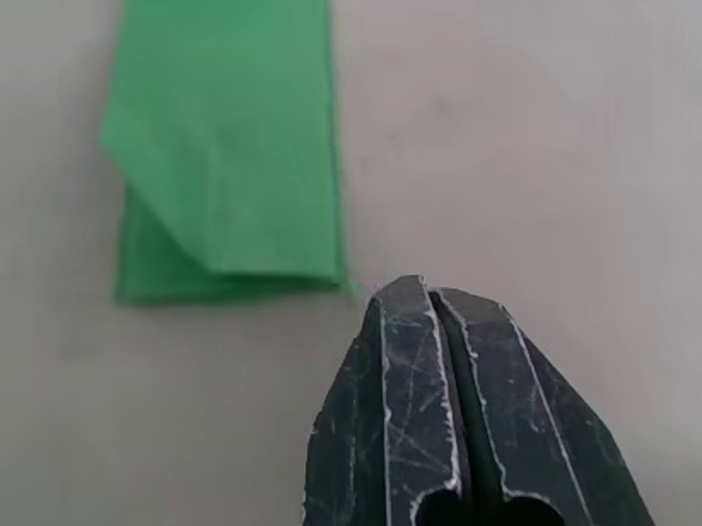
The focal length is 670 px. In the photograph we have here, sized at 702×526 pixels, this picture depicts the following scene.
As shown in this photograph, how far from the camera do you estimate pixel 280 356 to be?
0.320ft

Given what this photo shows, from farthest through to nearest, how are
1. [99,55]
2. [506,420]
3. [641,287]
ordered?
[99,55] → [641,287] → [506,420]

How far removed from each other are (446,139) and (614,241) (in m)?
0.033

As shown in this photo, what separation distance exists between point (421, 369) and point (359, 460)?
0.041ft

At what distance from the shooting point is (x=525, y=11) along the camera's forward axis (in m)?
0.126

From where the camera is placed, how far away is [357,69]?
122 mm

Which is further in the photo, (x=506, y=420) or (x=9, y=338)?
(x=9, y=338)

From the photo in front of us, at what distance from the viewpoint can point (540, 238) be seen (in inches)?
4.13

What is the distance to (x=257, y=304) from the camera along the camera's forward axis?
0.335 feet

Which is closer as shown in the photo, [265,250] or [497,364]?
[497,364]

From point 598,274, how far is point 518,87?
1.51 inches

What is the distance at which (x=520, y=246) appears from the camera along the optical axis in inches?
4.11

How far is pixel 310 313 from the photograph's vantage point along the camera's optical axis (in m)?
0.101

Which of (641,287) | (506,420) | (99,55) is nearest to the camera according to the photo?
(506,420)

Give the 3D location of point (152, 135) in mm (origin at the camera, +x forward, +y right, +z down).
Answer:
(113, -33, -21)

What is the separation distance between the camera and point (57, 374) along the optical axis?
0.098m

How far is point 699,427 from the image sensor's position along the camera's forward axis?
0.090 m

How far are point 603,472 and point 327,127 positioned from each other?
73 mm

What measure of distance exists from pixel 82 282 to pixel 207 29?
0.052 m

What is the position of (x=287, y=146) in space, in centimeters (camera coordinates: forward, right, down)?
(11.3, -1.0, -2.0)

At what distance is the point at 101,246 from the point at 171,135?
0.022 metres

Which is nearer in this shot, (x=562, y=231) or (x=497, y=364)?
(x=497, y=364)

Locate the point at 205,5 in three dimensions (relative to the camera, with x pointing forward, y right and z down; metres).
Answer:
(0.127, -0.028, -0.049)
